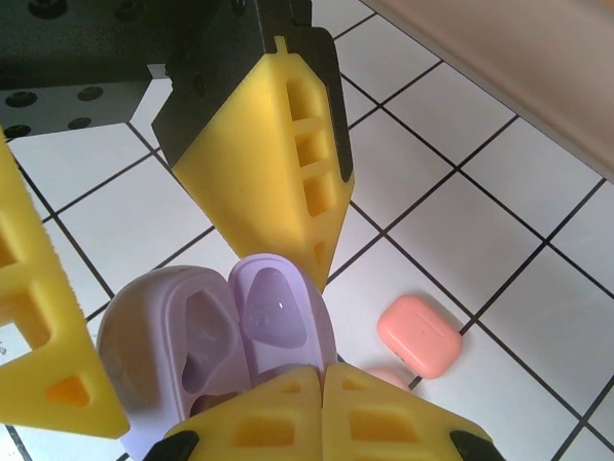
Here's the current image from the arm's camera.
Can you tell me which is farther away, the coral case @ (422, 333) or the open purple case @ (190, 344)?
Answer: the coral case
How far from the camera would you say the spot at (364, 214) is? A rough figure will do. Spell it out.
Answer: thirty-five centimetres
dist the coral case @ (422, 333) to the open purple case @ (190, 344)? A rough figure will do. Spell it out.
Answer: twenty-four centimetres
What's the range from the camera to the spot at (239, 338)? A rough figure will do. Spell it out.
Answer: nine centimetres
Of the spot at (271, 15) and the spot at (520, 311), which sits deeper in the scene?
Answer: the spot at (520, 311)
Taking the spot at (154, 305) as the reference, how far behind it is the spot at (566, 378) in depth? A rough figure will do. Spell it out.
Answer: twenty-two centimetres
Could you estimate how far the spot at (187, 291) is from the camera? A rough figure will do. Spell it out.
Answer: eight centimetres
